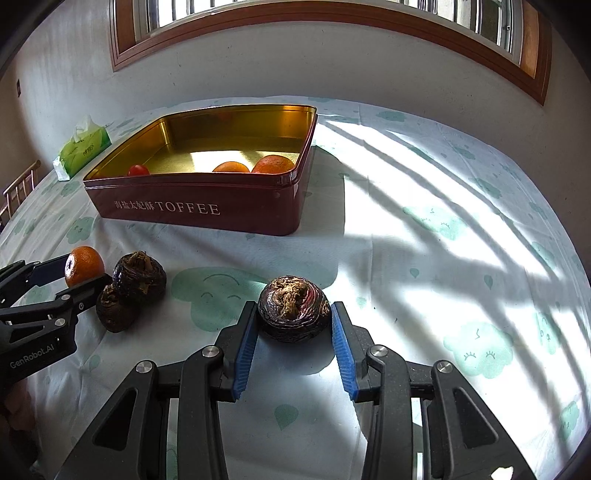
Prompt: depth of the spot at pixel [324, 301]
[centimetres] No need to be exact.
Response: Around 11 centimetres.

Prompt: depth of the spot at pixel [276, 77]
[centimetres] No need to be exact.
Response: Around 50 centimetres.

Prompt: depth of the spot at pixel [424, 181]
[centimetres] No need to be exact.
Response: Around 22 centimetres.

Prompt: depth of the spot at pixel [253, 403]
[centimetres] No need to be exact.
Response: Around 9 centimetres.

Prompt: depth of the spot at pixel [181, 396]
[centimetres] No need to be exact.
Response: Around 5 centimetres.

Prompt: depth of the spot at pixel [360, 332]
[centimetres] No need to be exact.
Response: Around 9 centimetres.

